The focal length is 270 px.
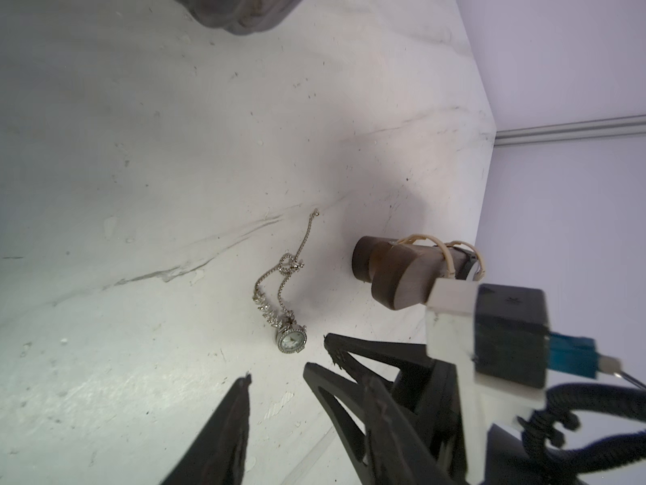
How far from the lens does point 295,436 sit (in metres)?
0.268

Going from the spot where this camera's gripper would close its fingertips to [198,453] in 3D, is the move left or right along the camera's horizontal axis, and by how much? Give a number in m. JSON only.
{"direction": "left", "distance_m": 0.024}

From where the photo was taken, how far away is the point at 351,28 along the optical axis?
0.255 metres

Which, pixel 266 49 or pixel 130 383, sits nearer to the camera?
pixel 130 383

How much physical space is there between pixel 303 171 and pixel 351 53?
0.124 m

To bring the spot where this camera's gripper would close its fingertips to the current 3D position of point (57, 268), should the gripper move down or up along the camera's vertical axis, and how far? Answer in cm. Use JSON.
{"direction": "up", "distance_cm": 3.8}

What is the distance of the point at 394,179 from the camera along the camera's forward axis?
354 mm

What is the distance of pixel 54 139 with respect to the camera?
0.378ft

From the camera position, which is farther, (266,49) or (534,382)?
(266,49)

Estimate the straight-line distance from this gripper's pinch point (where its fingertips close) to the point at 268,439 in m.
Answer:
0.189

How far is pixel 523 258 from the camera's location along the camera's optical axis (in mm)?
711

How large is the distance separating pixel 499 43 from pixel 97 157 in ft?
2.114

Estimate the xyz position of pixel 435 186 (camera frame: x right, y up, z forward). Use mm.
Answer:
(188, 89, 465)

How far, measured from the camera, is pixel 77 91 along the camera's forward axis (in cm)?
11.9

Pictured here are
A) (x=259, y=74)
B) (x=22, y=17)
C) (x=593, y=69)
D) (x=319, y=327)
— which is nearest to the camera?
(x=22, y=17)

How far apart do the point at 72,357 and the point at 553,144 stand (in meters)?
0.961

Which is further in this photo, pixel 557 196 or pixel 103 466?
pixel 557 196

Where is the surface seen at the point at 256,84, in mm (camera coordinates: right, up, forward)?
(-47, 104, 188)

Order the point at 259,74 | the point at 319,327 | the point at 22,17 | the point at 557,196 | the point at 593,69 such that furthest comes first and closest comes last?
1. the point at 557,196
2. the point at 593,69
3. the point at 319,327
4. the point at 259,74
5. the point at 22,17

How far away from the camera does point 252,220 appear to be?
0.655 ft

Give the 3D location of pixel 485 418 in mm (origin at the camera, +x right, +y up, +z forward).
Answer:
(81, -83, 142)

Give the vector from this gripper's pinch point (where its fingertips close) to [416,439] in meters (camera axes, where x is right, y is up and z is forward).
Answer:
(0.028, 0.004, -0.027)

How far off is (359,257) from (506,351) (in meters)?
0.189

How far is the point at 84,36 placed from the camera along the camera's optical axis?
0.388ft

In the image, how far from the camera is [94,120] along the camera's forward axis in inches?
4.91

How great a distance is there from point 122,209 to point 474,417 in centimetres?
20.3

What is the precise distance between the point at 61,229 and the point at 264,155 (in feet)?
0.406
